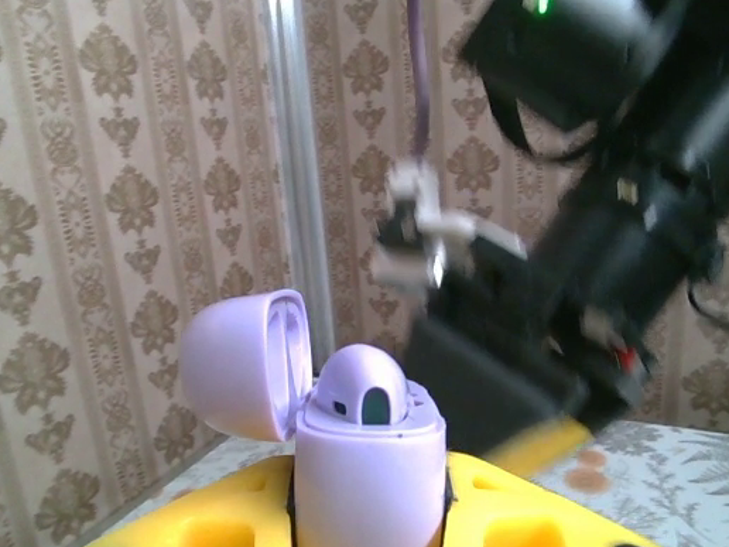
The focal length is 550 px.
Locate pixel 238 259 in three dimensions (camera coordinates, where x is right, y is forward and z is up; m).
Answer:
(-0.167, 0.725, 0.018)

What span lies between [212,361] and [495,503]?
0.04 metres

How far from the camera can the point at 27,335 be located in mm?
476

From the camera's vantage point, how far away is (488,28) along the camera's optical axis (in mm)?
200

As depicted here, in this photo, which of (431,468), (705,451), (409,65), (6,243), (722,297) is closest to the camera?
(431,468)

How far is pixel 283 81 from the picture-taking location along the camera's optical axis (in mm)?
776

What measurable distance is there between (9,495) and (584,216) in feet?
1.68

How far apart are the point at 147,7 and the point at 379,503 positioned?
2.124ft

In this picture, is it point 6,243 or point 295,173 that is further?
point 295,173

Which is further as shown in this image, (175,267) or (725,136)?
(175,267)

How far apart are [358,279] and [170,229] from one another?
0.989ft

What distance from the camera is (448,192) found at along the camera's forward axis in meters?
0.73

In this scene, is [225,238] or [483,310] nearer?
[483,310]

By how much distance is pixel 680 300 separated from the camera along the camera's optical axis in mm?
636

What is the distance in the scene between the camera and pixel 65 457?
50.9 centimetres

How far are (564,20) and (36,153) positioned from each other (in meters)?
0.46

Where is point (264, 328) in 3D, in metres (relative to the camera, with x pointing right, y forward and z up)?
(-0.013, 0.070, -0.007)

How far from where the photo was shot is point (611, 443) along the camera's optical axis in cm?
58.5

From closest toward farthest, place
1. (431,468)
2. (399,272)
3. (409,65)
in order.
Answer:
(431,468)
(399,272)
(409,65)

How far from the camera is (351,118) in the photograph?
771 mm

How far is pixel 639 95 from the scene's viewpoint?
218 mm

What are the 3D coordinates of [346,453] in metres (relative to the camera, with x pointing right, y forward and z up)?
(-0.002, 0.064, -0.021)
